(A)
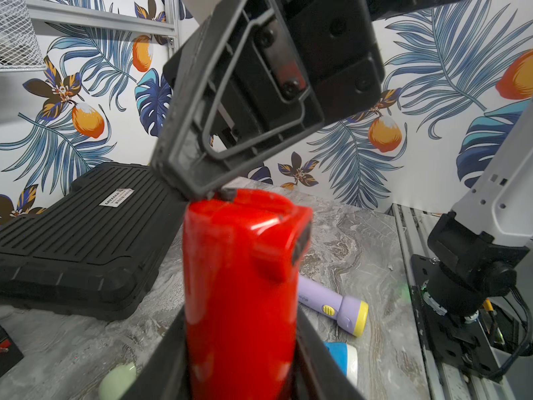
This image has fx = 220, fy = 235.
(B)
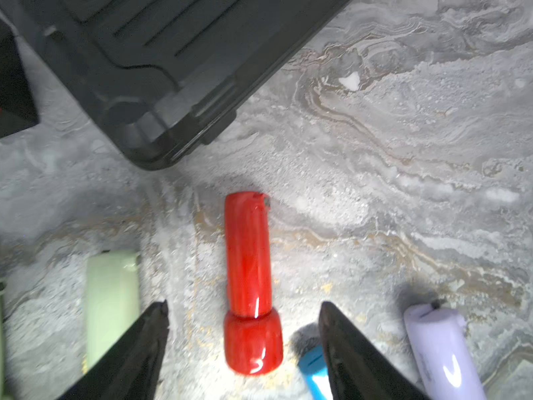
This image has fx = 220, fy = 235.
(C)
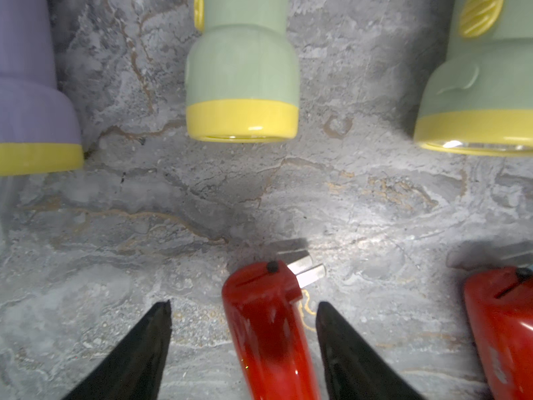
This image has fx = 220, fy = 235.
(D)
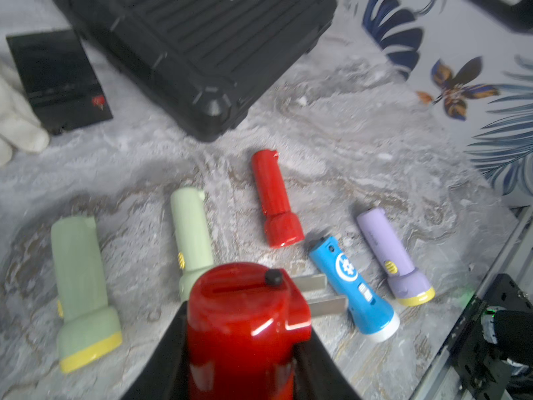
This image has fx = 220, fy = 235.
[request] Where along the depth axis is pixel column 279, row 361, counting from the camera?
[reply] 6.9cm
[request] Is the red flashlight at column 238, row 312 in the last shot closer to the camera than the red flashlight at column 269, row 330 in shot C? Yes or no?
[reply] yes
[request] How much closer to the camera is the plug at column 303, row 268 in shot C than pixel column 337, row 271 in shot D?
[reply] 15.1cm
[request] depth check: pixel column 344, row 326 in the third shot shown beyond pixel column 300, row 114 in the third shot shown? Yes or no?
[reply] no
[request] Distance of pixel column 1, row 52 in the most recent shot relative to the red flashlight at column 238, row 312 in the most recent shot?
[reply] 40.8cm
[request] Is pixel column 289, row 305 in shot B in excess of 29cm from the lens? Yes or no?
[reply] no
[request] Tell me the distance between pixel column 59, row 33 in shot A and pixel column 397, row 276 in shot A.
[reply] 81.0cm
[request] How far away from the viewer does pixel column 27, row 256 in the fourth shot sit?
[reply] 19.9cm
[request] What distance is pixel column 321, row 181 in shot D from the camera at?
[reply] 35.6cm
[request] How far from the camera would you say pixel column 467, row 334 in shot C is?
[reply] 15.5cm
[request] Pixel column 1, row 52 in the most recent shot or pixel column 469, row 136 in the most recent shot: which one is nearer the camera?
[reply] pixel column 1, row 52 in the most recent shot
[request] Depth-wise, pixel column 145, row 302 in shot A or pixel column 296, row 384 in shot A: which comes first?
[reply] pixel column 296, row 384 in shot A
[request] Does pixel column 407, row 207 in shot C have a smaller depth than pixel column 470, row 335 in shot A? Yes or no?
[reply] yes
